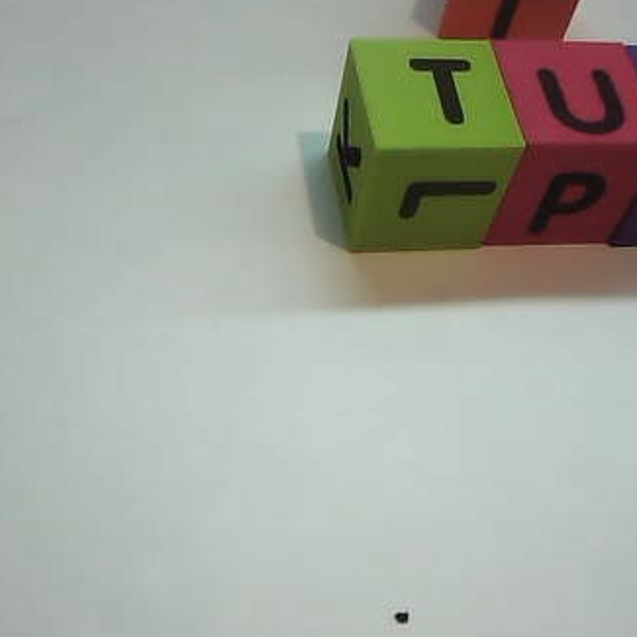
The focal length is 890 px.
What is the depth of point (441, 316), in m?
0.31
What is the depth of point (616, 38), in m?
0.40
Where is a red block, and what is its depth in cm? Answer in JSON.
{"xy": [592, 130], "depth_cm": 29.1}
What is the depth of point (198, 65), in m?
0.36
